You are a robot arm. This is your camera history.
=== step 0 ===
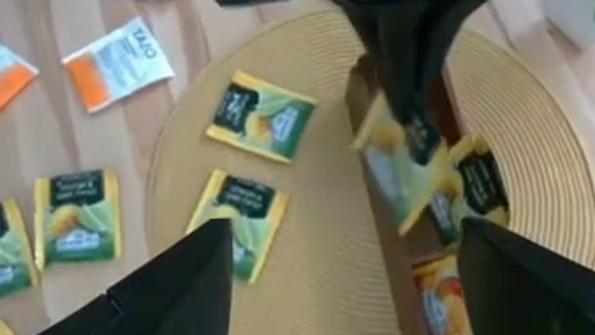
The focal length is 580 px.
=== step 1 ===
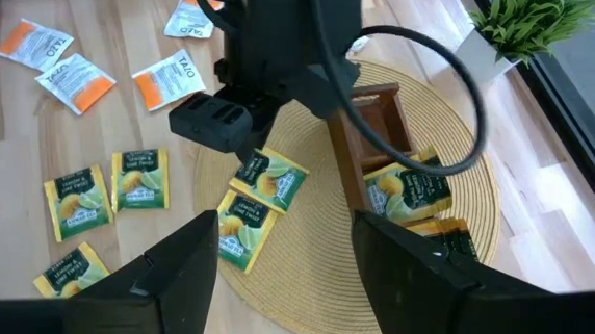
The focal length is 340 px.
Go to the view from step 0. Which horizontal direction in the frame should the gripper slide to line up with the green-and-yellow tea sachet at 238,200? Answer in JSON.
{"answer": "left"}
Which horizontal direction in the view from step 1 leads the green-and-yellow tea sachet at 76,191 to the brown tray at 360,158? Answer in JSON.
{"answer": "right"}
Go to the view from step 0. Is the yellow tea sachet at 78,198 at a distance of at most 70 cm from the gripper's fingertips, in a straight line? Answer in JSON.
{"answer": true}
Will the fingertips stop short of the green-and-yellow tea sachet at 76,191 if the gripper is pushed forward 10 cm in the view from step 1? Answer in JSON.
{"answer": true}
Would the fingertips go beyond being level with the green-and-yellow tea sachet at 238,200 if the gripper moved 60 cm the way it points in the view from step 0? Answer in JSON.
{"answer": true}
